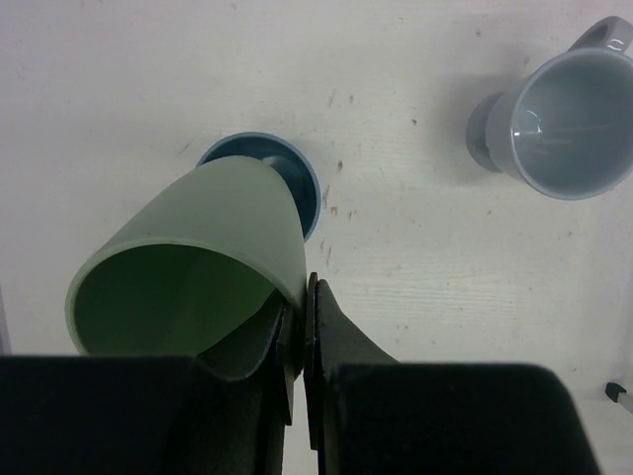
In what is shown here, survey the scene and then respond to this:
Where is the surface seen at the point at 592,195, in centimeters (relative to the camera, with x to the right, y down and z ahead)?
(16.6, -2.8, 23.4)

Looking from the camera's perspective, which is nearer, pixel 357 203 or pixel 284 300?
pixel 284 300

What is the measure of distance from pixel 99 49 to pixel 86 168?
97 millimetres

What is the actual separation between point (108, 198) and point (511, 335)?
1.269 feet

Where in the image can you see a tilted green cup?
[198, 247]

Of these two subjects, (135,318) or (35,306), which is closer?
(135,318)

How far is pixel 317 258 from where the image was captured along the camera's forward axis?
344 millimetres

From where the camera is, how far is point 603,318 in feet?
1.166

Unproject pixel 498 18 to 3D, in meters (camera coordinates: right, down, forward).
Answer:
(0.137, -0.173, 0.297)

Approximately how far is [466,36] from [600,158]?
0.138m

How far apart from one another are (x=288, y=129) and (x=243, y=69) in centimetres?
5.8

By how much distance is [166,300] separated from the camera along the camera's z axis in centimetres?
15.8

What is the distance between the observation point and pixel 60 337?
365mm

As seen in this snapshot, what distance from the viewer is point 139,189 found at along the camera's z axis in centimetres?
33.1

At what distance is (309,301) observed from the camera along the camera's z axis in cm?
12.5

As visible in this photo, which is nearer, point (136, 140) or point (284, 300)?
point (284, 300)

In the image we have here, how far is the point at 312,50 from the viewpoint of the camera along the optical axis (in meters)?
0.304

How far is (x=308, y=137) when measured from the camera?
0.320 meters

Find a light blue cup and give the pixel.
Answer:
[309, 188]
